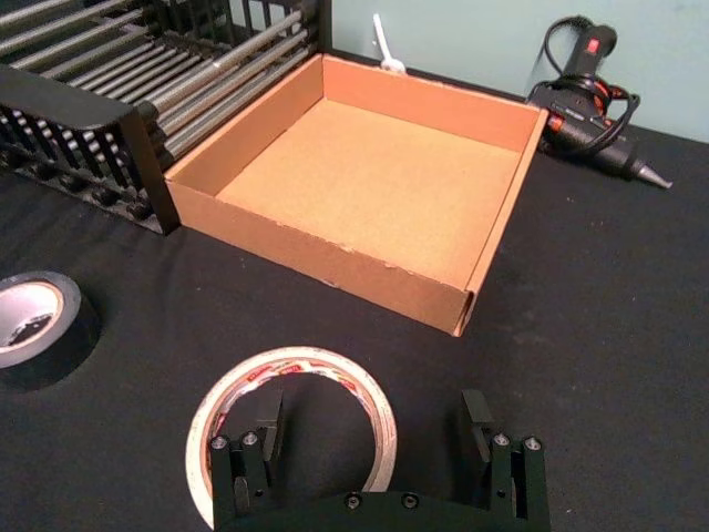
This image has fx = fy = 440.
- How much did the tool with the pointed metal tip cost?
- I can't tell its price from the photo.
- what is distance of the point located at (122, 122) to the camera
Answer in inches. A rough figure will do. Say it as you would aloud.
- nine inches
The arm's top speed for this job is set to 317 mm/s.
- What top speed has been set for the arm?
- The arm's top speed is set to 317 mm/s.
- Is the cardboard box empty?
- Yes, nothing can be seen inside the cardboard box.
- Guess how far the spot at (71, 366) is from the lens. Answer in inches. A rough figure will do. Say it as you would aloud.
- nine inches
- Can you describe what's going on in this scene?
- An open, shallow cardboard box sits on a black surface beside a black rack with metal rods. Two rolls of tape lie nearer the camera, and a black tool with a pointed metal tip and a coiled cord rests near a pale blue-green wall. The dark fingers of a gripper show at the bottom edge.
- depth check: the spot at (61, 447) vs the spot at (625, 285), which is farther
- the spot at (625, 285)
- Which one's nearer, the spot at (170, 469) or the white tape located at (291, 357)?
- the spot at (170, 469)
